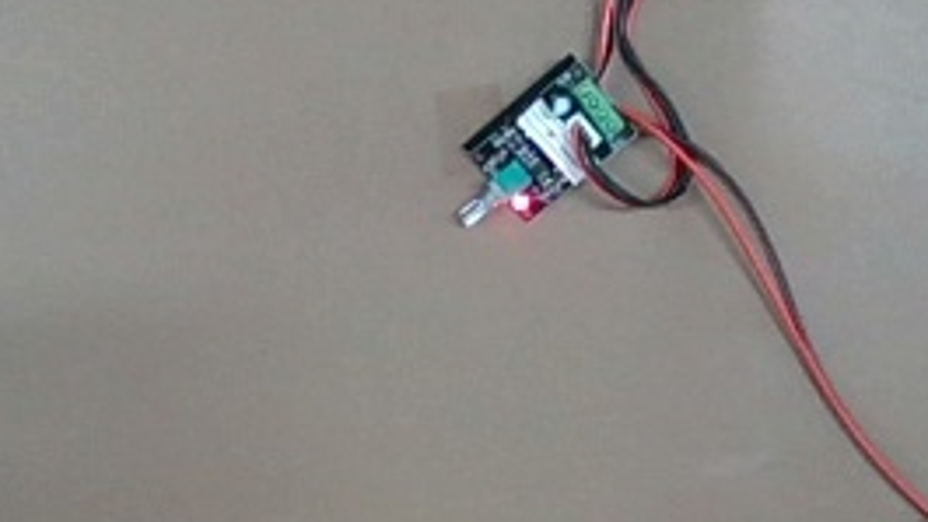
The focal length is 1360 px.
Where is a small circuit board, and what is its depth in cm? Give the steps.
Position in the image: (537, 145)
Endpoints: (462, 215), (605, 91)
Size in the image = √((605 − 462)² + (215 − 91)²) = 189 px
Physical size ≈ 6.5 cm
Distance from the camera = focal length × physical size / size in the image = 1360 × 6.5 / 189 = 46.8 cm
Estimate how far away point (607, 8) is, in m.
0.47
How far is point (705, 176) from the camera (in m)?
0.48
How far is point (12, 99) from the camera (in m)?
0.48
